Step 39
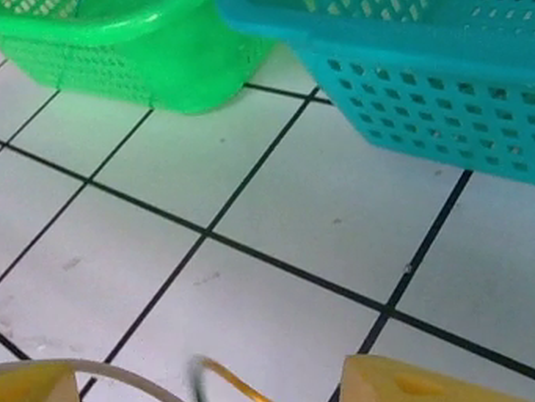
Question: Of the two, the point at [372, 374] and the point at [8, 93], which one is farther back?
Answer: the point at [8, 93]

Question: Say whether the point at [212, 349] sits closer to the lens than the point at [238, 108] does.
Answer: yes

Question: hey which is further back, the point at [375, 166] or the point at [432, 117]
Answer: the point at [375, 166]

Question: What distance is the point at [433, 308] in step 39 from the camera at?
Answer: 25.3 cm

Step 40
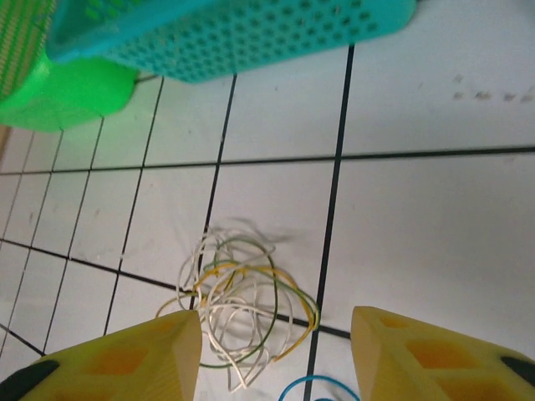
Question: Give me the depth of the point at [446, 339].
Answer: 7.0 cm

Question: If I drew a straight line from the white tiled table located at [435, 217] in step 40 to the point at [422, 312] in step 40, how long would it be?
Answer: 4.7 cm

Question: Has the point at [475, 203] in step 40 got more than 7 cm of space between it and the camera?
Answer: yes

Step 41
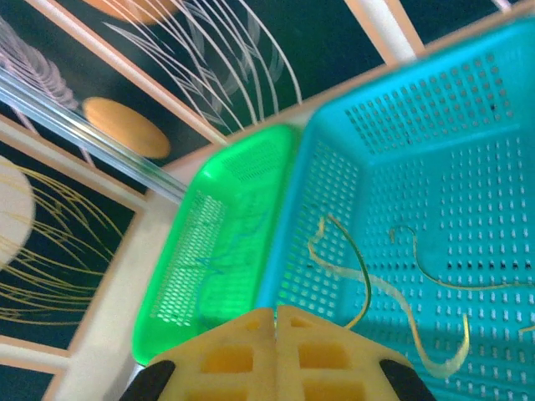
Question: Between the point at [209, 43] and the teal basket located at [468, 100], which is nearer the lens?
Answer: the teal basket located at [468, 100]

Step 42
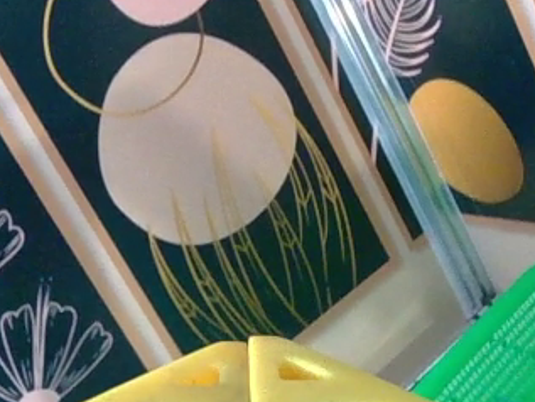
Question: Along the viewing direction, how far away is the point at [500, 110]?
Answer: 76.7 cm

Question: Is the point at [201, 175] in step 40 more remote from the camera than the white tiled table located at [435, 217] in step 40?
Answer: yes

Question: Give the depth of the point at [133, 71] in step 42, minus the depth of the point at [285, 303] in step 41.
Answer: 40.8 cm

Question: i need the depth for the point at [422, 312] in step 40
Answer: 15.8 cm

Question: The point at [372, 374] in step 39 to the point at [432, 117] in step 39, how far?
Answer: 18.4 cm

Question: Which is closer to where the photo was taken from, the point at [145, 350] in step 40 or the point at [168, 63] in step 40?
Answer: the point at [145, 350] in step 40

